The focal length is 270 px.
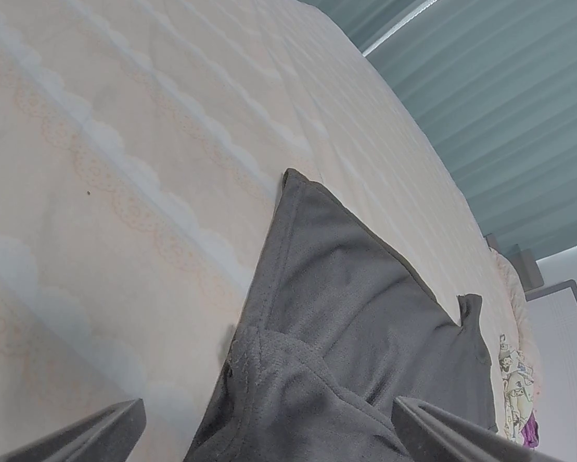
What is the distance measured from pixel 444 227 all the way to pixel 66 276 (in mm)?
675

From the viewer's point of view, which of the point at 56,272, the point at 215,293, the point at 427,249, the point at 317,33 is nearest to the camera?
the point at 56,272

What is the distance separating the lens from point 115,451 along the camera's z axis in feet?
0.18

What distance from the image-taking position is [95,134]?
0.405ft

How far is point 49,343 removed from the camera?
7.1 centimetres

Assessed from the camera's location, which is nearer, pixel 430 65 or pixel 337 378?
pixel 337 378

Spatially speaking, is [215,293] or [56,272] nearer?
[56,272]

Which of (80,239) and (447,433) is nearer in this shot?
(447,433)

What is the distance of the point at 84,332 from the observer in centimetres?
8.2

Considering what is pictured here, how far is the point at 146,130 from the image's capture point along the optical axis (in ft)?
0.49

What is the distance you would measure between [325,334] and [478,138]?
1.68 metres

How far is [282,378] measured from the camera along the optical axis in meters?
0.12

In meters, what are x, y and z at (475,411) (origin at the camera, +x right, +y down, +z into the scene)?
(0.316, 0.280, 0.332)

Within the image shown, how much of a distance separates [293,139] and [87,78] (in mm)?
181

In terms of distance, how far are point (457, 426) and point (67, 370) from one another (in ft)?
0.44

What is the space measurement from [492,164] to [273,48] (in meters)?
1.59

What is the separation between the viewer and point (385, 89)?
38.03 inches

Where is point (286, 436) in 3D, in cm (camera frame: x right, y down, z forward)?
(0.0, 9.8, 10.7)

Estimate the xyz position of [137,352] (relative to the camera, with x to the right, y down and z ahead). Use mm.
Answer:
(-62, 48, 92)

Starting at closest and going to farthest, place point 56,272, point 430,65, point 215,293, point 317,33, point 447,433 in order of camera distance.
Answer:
point 447,433, point 56,272, point 215,293, point 317,33, point 430,65

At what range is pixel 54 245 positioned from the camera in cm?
8.8

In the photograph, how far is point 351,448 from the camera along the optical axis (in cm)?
13.2

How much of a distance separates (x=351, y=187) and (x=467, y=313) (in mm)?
337
